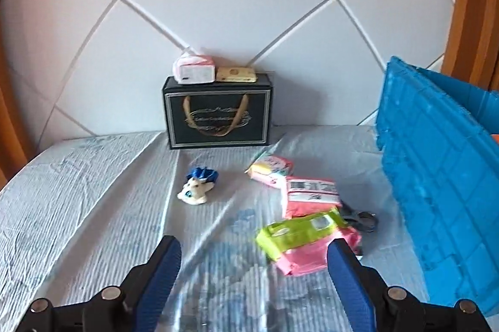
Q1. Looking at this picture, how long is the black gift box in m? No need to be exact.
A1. 0.27 meters

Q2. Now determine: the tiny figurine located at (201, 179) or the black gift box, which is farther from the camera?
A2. the black gift box

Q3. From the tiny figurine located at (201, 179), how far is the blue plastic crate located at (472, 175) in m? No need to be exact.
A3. 0.50 meters

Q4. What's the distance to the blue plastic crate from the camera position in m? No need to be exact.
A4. 0.25 meters

